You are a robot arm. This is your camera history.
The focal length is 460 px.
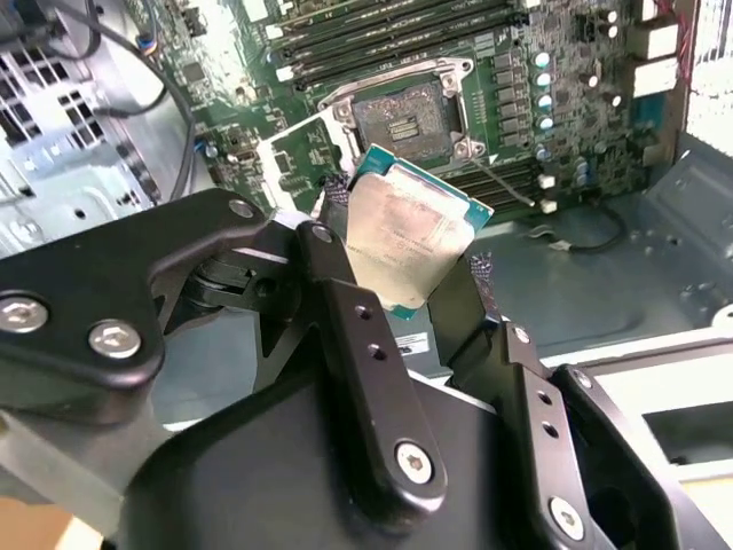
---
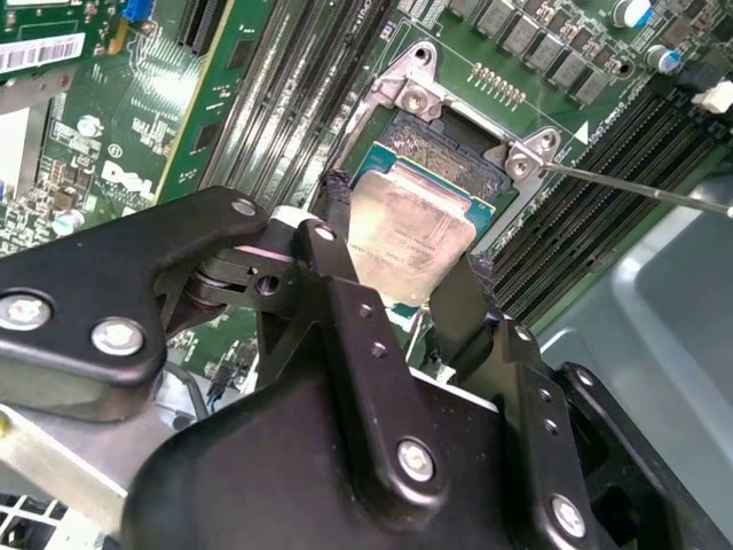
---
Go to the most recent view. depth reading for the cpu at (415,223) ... 143mm
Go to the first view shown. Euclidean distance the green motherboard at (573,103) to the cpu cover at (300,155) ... 186mm
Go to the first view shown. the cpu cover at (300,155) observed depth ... 321mm
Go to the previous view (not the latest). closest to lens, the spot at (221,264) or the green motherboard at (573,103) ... the spot at (221,264)
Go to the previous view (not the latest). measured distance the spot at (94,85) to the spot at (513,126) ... 287mm
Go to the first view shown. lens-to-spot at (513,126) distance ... 300mm
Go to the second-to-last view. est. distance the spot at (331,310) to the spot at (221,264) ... 30mm
